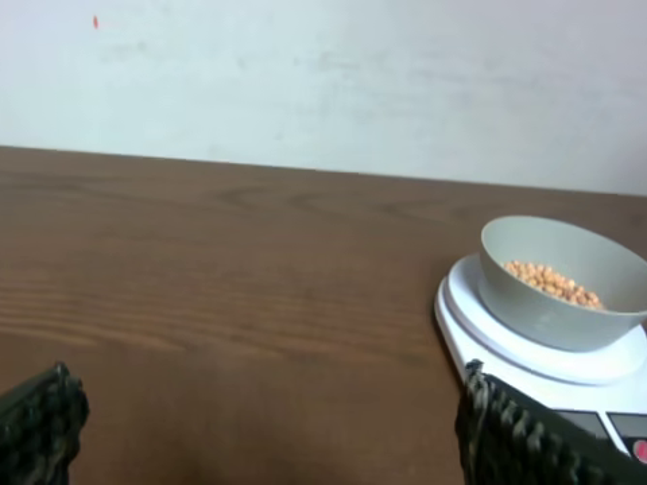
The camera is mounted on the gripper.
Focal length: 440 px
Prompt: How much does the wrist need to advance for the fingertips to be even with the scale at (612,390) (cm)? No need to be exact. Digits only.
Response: 14

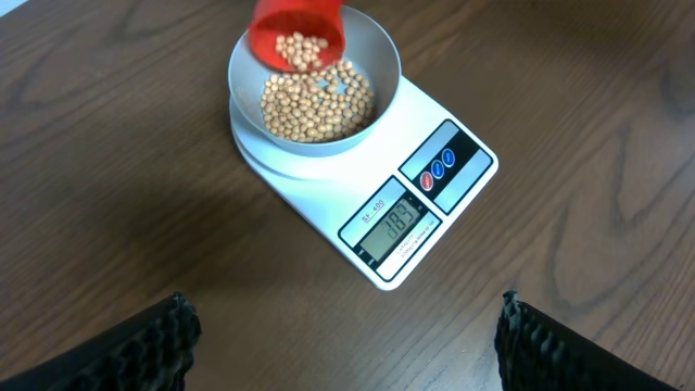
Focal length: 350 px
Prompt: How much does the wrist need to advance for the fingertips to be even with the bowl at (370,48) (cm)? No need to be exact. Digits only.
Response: 23

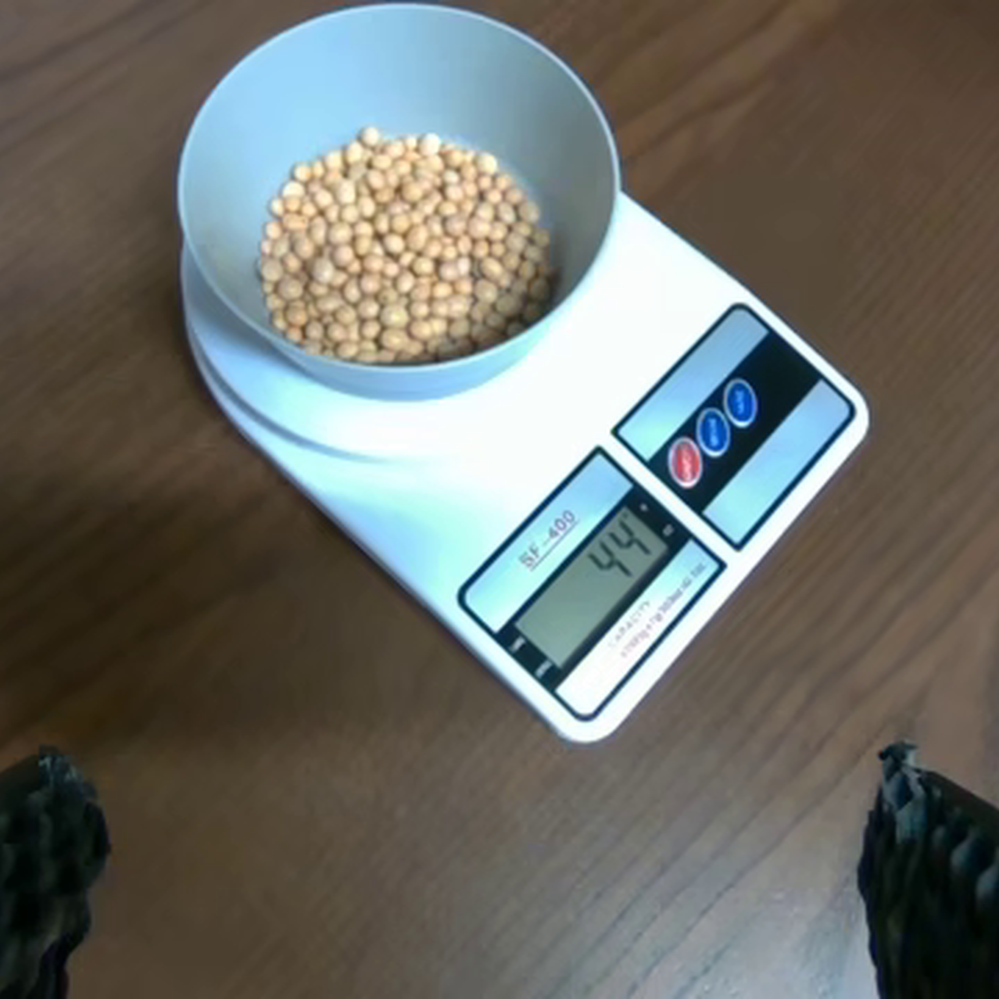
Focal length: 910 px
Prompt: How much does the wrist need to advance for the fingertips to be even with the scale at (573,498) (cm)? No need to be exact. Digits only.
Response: 18

